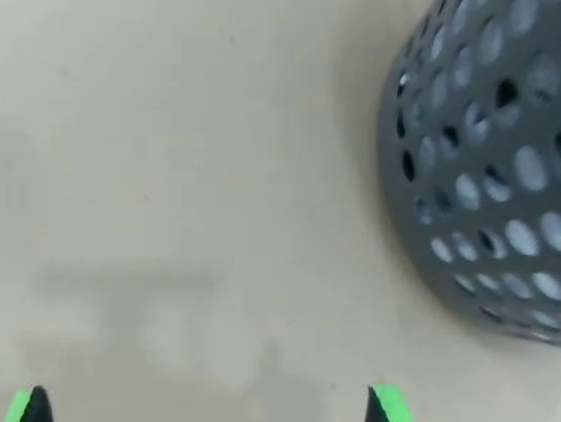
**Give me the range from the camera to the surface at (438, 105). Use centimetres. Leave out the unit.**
22.6

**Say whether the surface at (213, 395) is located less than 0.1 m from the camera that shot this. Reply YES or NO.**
NO.

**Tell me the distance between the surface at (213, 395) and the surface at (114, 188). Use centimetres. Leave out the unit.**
11.2

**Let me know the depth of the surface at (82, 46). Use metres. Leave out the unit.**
0.266

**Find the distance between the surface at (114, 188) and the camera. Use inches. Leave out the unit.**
10.2

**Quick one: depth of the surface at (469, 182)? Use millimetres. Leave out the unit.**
213

